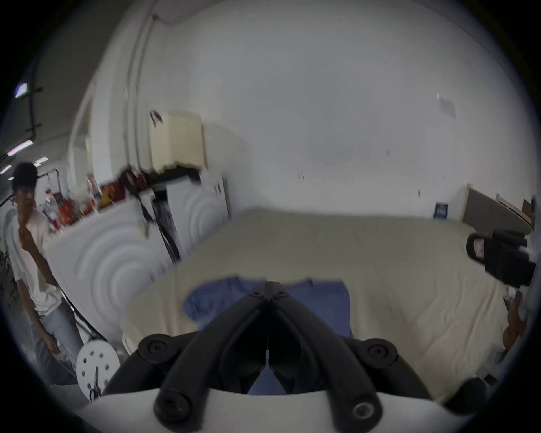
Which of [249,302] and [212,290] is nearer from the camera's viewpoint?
[249,302]

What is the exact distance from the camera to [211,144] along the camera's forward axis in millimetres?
1242

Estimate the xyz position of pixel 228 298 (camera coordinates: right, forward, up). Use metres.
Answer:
(-0.139, 0.464, -0.262)

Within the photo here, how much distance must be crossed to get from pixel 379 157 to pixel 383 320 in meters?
1.036

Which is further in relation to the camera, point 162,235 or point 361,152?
point 361,152

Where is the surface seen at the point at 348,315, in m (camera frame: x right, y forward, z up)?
(0.220, 0.365, -0.278)

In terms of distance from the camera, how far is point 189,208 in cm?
83.7

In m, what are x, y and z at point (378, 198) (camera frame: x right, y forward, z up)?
(0.805, 1.017, 0.143)

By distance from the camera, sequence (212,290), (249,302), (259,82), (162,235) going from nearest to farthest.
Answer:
(249,302) → (212,290) → (162,235) → (259,82)

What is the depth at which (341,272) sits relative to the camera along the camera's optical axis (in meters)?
0.534

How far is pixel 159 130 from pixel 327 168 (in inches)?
49.39

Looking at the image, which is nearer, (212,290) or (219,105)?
(212,290)

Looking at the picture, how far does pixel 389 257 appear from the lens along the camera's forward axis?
55.9 cm

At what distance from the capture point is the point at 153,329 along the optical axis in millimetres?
318

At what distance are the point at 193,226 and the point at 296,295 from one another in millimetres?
712

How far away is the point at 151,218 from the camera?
1.940 feet

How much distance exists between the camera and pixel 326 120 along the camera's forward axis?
0.934 meters

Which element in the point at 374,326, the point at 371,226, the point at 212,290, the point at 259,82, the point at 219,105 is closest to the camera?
the point at 374,326

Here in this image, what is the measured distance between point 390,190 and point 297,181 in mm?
724

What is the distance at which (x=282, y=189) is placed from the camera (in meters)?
1.222

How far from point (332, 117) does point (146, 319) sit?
143.4 cm

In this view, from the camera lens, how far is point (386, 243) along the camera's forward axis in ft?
2.158

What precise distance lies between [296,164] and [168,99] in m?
1.548
